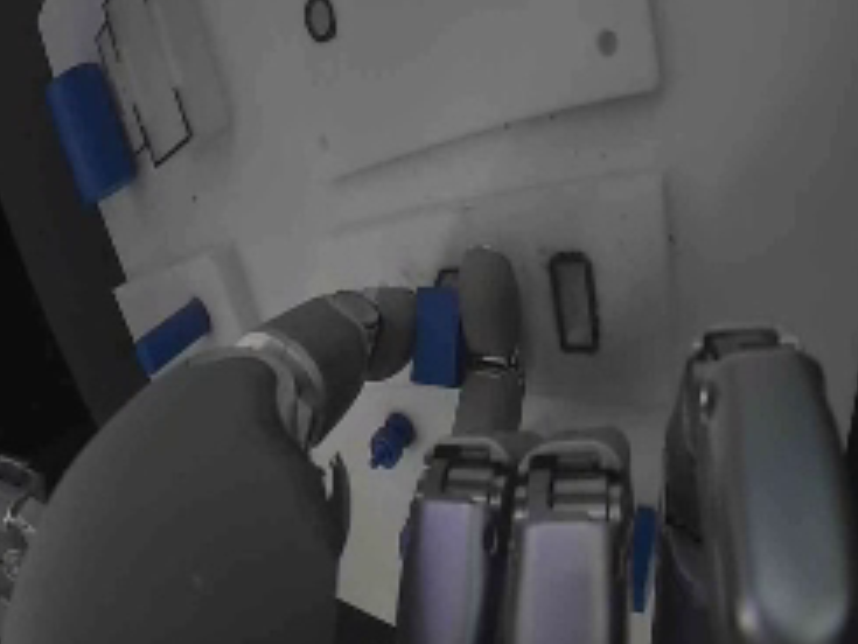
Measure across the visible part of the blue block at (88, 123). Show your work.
True size: about 5.9 cm
Edge pixels: (69, 73), (114, 191)
Apparent size = sqrt((114 - 69)^2 + (191 - 73)^2) = 126 px
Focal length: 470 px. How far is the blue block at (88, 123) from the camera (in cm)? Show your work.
Depth = focal length * true size / apparent size = 470 * 5.9 / 126 = 22.0 cm
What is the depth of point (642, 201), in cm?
9.9
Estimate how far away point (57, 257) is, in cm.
41.5
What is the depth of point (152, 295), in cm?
26.2
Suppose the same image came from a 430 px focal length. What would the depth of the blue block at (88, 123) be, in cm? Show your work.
Depth = focal length * true size / apparent size = 430 * 5.9 / 126 = 20.1 cm
